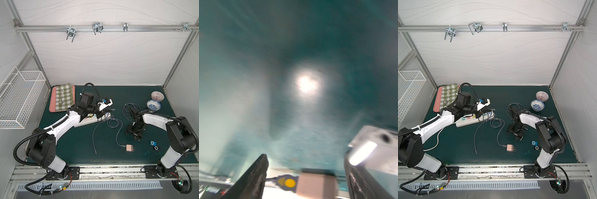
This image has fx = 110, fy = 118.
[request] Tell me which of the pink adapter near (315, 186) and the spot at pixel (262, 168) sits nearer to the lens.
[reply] the spot at pixel (262, 168)
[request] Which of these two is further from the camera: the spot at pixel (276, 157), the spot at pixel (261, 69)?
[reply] the spot at pixel (276, 157)
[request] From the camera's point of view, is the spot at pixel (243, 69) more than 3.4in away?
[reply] no
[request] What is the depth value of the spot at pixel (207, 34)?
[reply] roughly 1.9in
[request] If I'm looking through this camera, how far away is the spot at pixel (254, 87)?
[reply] roughly 2.5in
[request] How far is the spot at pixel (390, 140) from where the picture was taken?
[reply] roughly 2.3in
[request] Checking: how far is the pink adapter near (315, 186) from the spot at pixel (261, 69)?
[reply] roughly 5.1in
